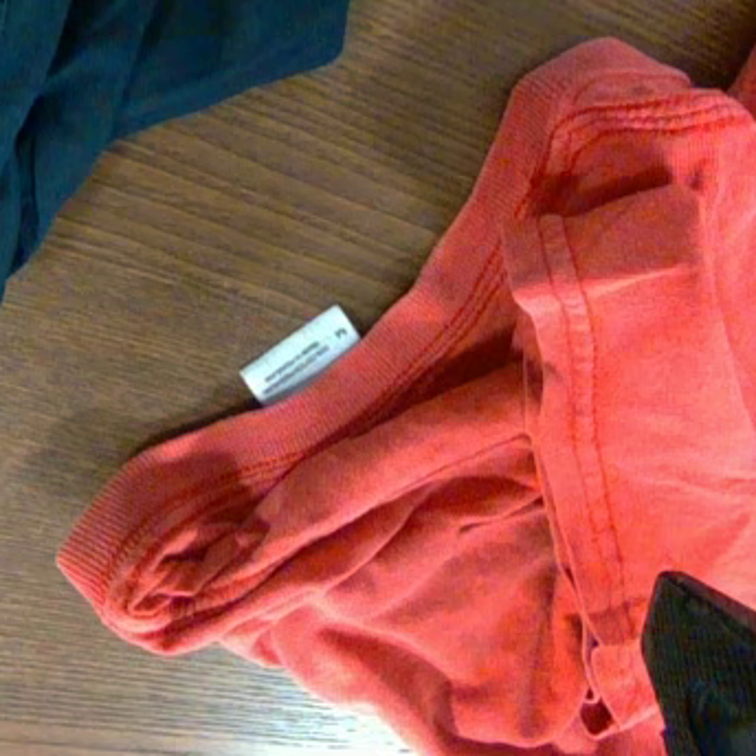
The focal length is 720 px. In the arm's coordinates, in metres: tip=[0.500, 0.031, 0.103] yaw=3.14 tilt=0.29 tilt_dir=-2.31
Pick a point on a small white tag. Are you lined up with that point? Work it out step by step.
Small white tag: pixel (306, 352)
Going straight down, the gripper lands at: (228, 389)
Gap right in the image ~ 0.022 m
Gap up in the image ~ 0.009 m
Image right, in the arm's axes = (cos(yaw), sin(yaw)) = (cos(3.14), sin(3.14)) = (-1.000, 0.002)
Image up, in the arm's axes = (-sin(yaw), cos(yaw)) = (-0.002, -1.000)
Move = gap right * image right + gap up * image up = 0.022 * (-1.000, 0.002) + 0.009 * (-0.002, -1.000) = (-0.022, -0.009) m
Goal = tip + move = (0.500, 0.031) + (-0.022, -0.009) = (0.478, 0.022) m
Distance to move = sqrt((-0.022)**2 + (-0.009)**2) = 0.024 m
Lined up (within 0.02 m)? 0.024 >= 0.02, so no
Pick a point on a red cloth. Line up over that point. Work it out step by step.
Red cloth: pixel (677, 379)
Going straight down, the gripper lands at: (228, 389)
Gap right in the image ~ 0.104 m
Gap up in the image ~ 0.011 m
Image right, in the arm's axes = (cos(yaw), sin(yaw)) = (cos(3.14), sin(3.14)) = (-1.000, 0.002)
Image up, in the arm's axes = (-sin(yaw), cos(yaw)) = (-0.002, -1.000)
Move = gap right * image right + gap up * image up = 0.104 * (-1.000, 0.002) + 0.011 * (-0.002, -1.000) = (-0.104, -0.011) m
Goal = tip + move = (0.500, 0.031) + (-0.104, -0.011) = (0.396, 0.020) m
Distance to move = sqrt((-0.104)**2 + (-0.011)**2) = 0.105 m
Lined up already (within 0.02 m)? 0.105 >= 0.02, so no
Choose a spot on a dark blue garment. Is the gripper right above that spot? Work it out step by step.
Dark blue garment: pixel (31, 60)
Going straight down, the gripper lands at: (228, 389)
Gap right in the image ~ -0.039 m
Gap up in the image ~ 0.078 m
Image right, in the arm's axes = (cos(yaw), sin(yaw)) = (cos(3.14), sin(3.14)) = (-1.000, 0.002)
Image up, in the arm's axes = (-sin(yaw), cos(yaw)) = (-0.002, -1.000)
Move = gap right * image right + gap up * image up = -0.039 * (-1.000, 0.002) + 0.078 * (-0.002, -1.000) = (0.039, -0.078) m
Goal = tip + move = (0.500, 0.031) + (0.039, -0.078) = (0.539, -0.047) m
Distance to move = sqrt(0.039**2 + (-0.078)**2) = 0.087 m
Lined up (within 0.02 m)? 0.087 >= 0.02, so no
